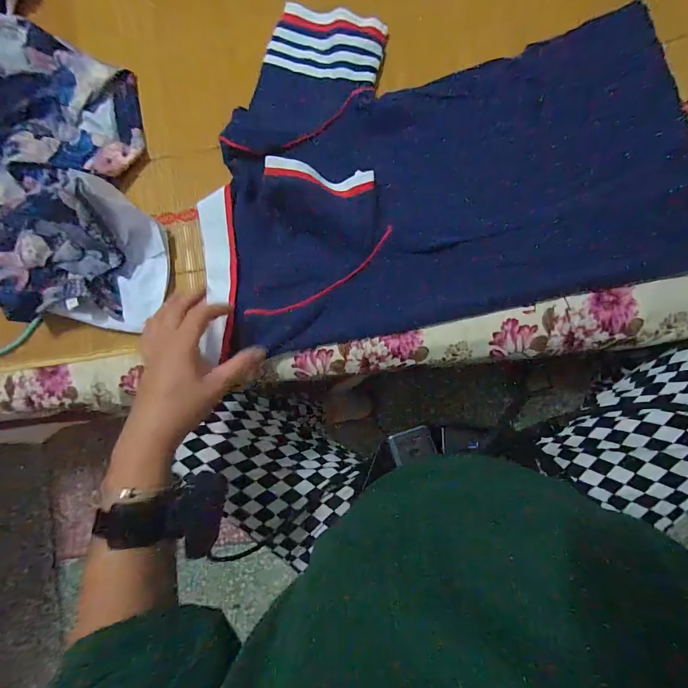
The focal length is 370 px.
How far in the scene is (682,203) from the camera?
1.171 feet

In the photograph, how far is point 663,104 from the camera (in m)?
0.38

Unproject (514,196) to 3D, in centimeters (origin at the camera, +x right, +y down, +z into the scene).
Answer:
(19.2, -16.3, 40.8)

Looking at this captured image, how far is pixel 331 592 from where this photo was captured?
393 millimetres

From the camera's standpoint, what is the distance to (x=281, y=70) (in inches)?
18.75

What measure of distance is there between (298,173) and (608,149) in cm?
33.1

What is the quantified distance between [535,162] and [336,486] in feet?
1.48

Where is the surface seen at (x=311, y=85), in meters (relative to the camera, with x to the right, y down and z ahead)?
(-0.036, -0.310, 0.468)

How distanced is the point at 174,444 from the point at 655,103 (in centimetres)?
58.7

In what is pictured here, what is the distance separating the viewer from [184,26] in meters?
0.53

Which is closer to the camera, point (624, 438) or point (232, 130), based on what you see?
point (624, 438)

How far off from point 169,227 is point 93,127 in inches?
6.47

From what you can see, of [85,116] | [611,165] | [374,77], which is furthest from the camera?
[85,116]

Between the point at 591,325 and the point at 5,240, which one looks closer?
the point at 591,325

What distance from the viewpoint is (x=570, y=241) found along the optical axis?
0.39m

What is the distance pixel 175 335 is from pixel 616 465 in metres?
0.49

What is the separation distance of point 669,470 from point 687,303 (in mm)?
180

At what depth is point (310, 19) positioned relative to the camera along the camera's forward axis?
47.2cm

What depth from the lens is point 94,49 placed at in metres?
0.52

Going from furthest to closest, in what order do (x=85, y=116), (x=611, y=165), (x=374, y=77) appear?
(x=85, y=116), (x=374, y=77), (x=611, y=165)

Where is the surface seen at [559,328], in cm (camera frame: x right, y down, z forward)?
(24.4, -1.7, 40.1)

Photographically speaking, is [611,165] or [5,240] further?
[5,240]

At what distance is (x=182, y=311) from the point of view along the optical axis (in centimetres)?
38.5
